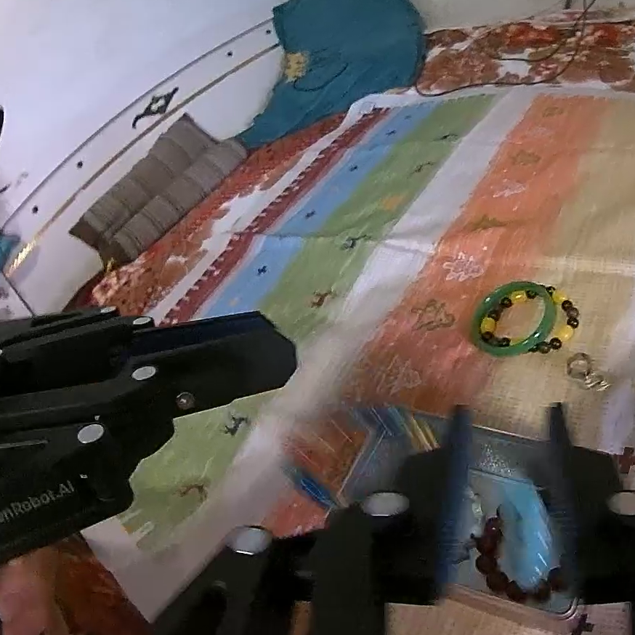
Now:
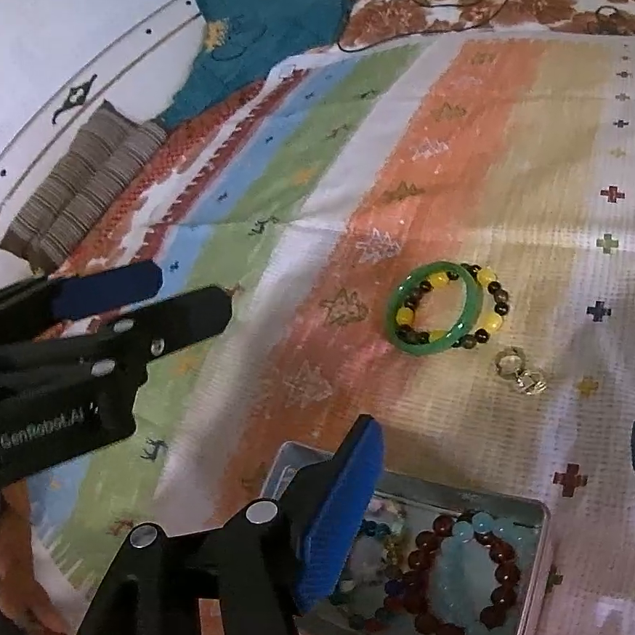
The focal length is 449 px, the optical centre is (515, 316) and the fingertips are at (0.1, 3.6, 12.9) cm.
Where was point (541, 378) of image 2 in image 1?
[604, 379]
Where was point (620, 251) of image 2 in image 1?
out of view
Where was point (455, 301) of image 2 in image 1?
[532, 315]
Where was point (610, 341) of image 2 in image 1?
out of view
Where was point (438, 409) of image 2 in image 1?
[515, 400]
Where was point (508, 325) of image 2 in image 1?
[578, 336]
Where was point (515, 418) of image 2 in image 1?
[582, 409]
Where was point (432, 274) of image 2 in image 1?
[513, 292]
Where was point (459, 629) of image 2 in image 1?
[523, 586]
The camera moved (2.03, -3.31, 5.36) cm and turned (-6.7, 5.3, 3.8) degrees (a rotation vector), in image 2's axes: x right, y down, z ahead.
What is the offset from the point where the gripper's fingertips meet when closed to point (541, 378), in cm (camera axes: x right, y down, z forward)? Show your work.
Same point in image 1: (604, 379)
Lens distortion: small
With the camera's turn undone = (604, 379) rotated by (6.7, -5.3, -3.8) degrees = (563, 321)
Disparity in y = 321 - 378 = -57 px
Pixels from centre = 321 - 316 = 5 px
Depth = (focal length * move down - pixels from centre * move ahead) / disparity = (449 * (-3.31) - 5 * 5.36) / (-57) = (-1486.19 - 26.8) / (-57) = -1512.99 / (-57) = 26.5 cm
Right of the camera = (x - centre x) * depth / focal length = (541 - 515) * 26.5 / 449 = 1.5 cm
Down from the camera = (y - centre y) * depth / focal length = (378 - 316) * 26.5 / 449 = 3.7 cm
Offset = (right, down, depth) - fingertips = (1.5, 3.7, 26.5) - (0.1, 3.6, 12.9) = (1.4, 0.1, 13.6) cm
Between the fingers? no
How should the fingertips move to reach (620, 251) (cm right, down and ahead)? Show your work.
Same point in image 1: out of view, so can't triangulate
Depth ≈ 30.6 cm
Right of the camera ≈ 7.3 cm
Down from the camera ≈ -4.6 cm
Offset = (right, down, depth) - fingertips = (7.3, -4.6, 30.6) - (0.1, 3.6, 12.9) = (7.2, -8.2, 17.7) cm
Between the fingers? no
